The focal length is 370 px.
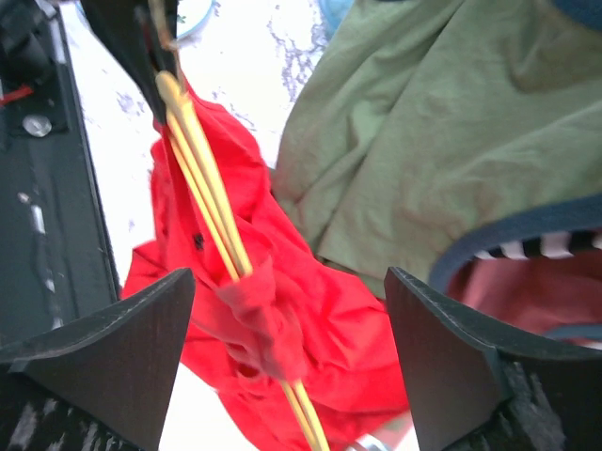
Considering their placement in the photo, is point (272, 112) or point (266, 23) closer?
point (272, 112)

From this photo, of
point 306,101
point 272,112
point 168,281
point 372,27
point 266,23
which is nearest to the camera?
point 168,281

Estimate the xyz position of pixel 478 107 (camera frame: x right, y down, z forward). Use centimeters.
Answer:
(12.7, -8.7, 26.7)

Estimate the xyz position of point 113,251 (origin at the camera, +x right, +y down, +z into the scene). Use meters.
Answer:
(-0.241, 0.030, 0.464)

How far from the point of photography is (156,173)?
0.489m

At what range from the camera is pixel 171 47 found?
0.744ft

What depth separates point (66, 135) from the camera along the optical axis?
49.1cm

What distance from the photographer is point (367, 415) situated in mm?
406

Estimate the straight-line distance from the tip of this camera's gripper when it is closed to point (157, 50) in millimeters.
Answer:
171

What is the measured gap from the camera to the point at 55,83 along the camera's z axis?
504 mm

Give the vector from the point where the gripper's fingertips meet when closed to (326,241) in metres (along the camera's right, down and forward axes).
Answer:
(0.031, -0.004, 0.247)

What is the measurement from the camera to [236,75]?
1.854 feet

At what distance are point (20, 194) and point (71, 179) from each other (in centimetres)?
6.0

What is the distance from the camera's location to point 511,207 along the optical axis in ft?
0.737

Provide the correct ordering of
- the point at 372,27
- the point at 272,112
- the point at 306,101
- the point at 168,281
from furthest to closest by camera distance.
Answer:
the point at 272,112 → the point at 306,101 → the point at 372,27 → the point at 168,281

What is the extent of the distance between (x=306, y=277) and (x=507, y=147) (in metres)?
0.220

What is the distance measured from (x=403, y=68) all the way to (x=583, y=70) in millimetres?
156

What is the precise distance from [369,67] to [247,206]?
200 mm

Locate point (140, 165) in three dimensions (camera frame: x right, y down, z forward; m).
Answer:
(-0.222, -0.084, 0.500)

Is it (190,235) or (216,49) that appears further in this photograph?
(216,49)

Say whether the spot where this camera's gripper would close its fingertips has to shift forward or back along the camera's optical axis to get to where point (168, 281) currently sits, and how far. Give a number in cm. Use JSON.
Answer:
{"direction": "back", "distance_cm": 2.4}

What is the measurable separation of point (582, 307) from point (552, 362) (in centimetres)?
27.4

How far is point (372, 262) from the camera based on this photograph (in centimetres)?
37.0

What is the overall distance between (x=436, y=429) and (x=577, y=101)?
190 mm

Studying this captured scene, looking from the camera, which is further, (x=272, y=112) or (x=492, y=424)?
(x=272, y=112)

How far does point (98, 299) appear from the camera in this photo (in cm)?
44.6

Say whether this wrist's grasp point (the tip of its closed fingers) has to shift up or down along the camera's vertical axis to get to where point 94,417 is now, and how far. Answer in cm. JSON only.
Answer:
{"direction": "down", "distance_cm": 2.1}
